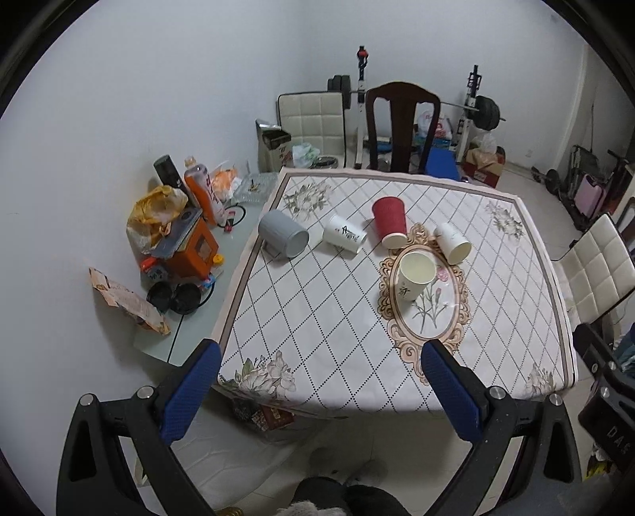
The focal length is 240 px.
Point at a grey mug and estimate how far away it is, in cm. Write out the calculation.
Position in the image: (283, 233)
Opposite edges: (262, 217), (303, 250)
Apparent span = sqrt((303 - 262)**2 + (250 - 217)**2) = 53 px
True span ~ 12.8 cm
Depth = focal length * true span / apparent span = 240 * 12.8 / 53 = 58.0 cm
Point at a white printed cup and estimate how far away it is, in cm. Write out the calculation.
Position in the image: (344, 234)
Opposite edges: (324, 225), (363, 243)
Apparent span = sqrt((363 - 324)**2 + (243 - 225)**2) = 43 px
True span ~ 9.7 cm
Depth = focal length * true span / apparent span = 240 * 9.7 / 43 = 54.1 cm
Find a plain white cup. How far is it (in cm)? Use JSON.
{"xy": [453, 243], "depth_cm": 49.6}
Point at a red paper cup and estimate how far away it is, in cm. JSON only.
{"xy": [390, 222], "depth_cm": 54.3}
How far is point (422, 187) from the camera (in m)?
0.709
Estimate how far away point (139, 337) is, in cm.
49.3
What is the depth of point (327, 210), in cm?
67.3
